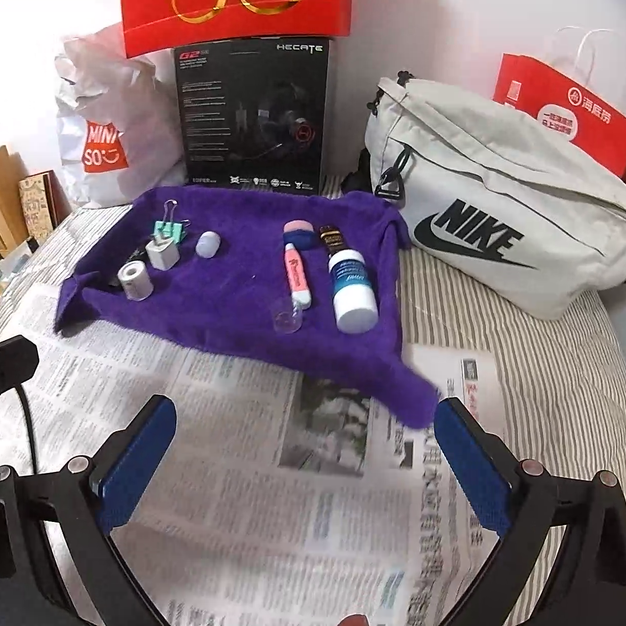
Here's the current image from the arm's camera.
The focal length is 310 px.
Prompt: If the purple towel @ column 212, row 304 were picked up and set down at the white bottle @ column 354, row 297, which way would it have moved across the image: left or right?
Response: right

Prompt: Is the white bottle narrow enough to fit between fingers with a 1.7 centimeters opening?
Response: No.

